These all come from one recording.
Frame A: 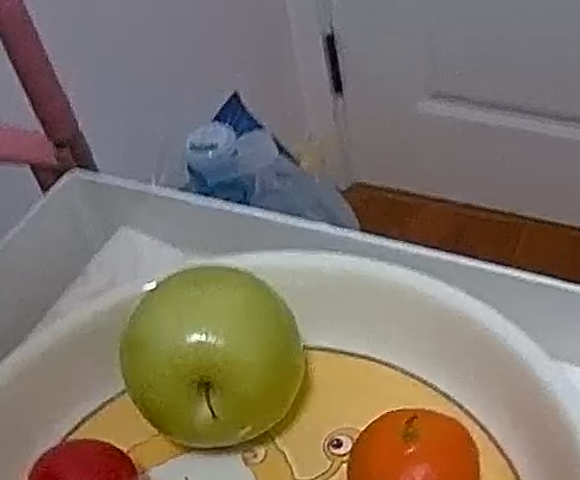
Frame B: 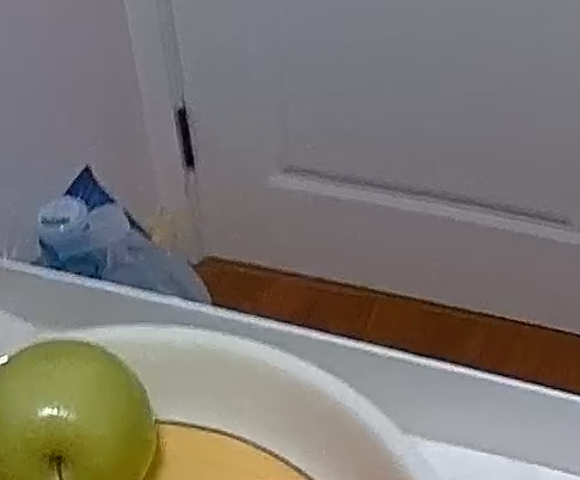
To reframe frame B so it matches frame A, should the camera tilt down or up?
down
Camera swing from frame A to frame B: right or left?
right
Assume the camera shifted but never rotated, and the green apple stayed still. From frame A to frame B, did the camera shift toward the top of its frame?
yes
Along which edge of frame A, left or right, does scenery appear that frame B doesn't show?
left
